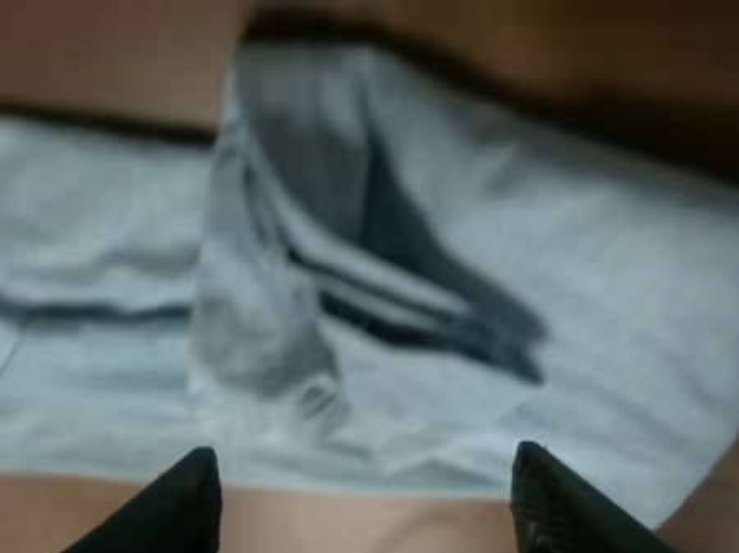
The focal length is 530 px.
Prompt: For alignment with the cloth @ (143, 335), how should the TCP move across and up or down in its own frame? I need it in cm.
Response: Left 8.4 cm / down 2.7 cm

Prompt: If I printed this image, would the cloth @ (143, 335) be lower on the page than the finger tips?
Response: No

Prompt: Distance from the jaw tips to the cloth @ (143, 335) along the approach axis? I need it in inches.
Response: 4.1 in

